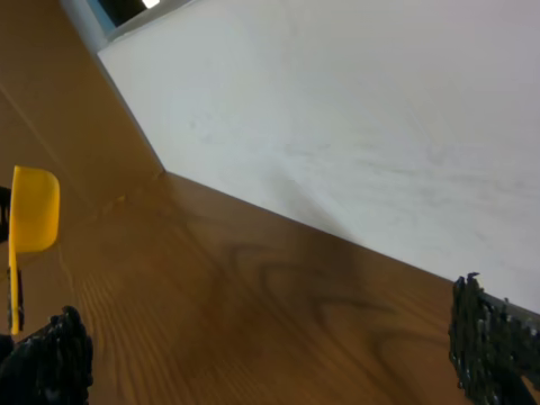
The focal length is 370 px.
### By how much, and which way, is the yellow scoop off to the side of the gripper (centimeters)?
Close to 16.1 centimetres to the left.

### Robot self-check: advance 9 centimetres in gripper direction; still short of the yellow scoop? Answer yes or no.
yes

